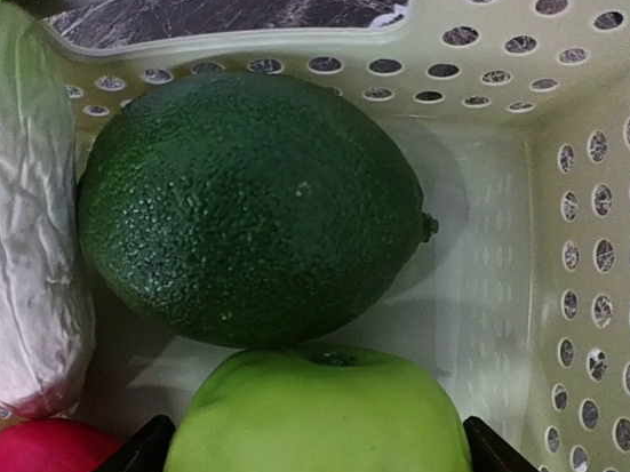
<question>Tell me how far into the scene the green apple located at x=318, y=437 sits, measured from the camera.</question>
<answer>2.4 inches</answer>
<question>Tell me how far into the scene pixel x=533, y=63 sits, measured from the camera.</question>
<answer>3.1 inches</answer>
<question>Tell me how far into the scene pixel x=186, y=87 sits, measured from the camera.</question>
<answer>2.9 inches</answer>
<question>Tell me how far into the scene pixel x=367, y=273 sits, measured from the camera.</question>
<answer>3.0 inches</answer>
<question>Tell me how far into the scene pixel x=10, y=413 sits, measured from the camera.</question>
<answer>4.1 inches</answer>
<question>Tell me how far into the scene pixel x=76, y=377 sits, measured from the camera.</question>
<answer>3.9 inches</answer>
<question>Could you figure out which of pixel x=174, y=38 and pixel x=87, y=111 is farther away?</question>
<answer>pixel x=87, y=111</answer>
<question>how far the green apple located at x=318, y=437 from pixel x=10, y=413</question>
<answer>4.9 inches</answer>
